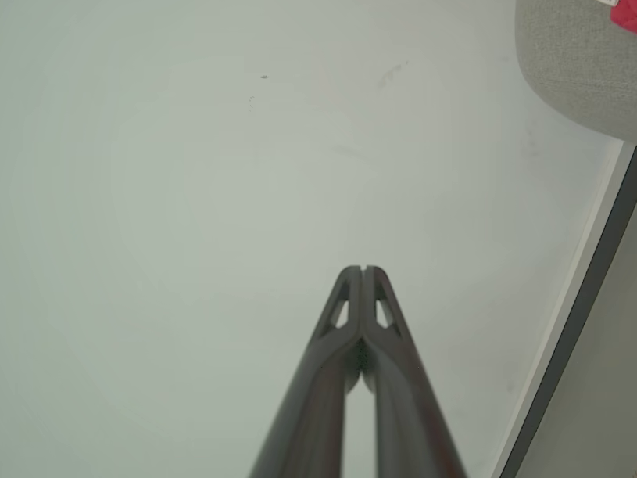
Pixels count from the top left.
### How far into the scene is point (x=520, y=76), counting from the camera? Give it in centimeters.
46 cm.

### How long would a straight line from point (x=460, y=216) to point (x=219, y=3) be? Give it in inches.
17 in.

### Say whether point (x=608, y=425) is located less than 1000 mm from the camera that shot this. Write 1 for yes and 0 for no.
1

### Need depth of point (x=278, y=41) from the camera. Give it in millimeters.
476 mm.

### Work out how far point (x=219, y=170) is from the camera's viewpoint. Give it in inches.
22 in.

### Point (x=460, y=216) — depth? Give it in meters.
0.56 m.

